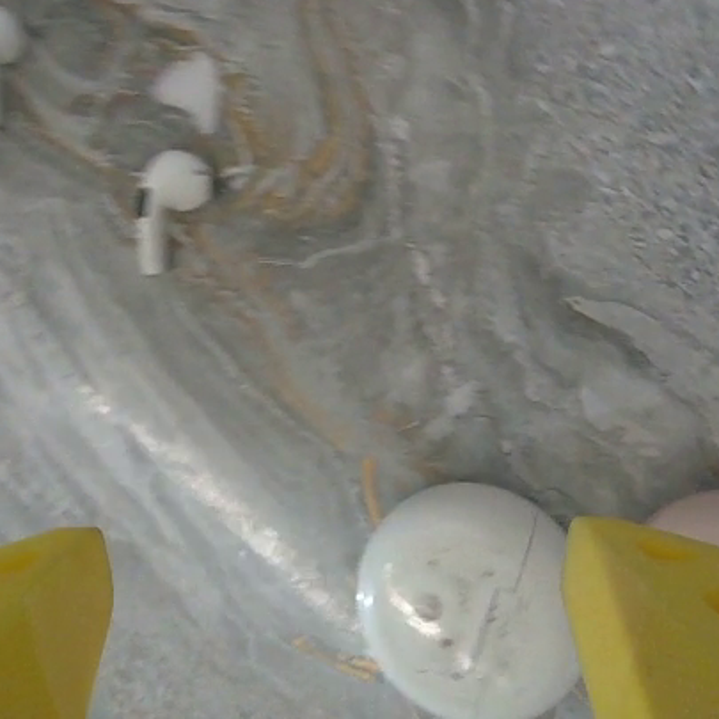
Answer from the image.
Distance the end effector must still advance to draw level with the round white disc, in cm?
Around 2.9 centimeters forward.
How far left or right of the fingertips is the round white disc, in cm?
Maybe 2.6 centimeters right.
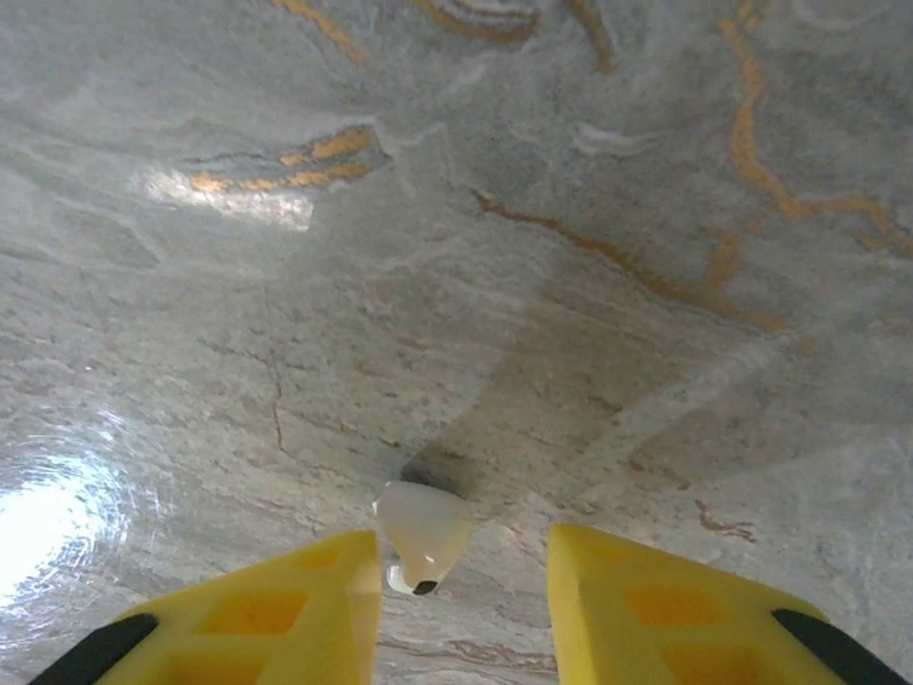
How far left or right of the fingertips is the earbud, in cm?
Maybe 0.7 centimeters left.
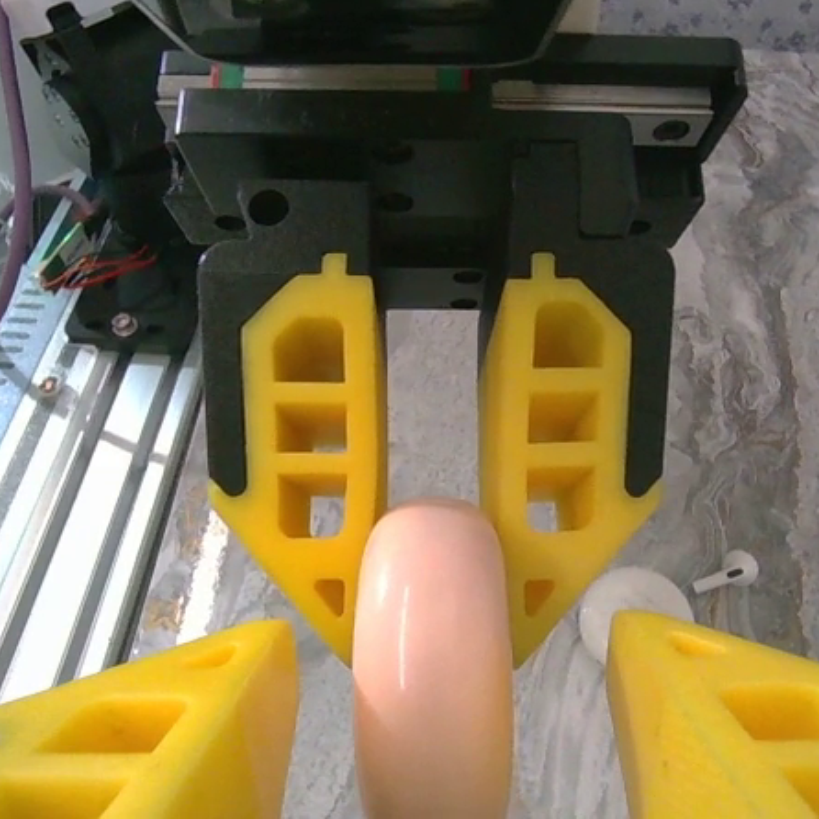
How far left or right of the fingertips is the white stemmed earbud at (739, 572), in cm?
Maybe 13.5 centimeters right.
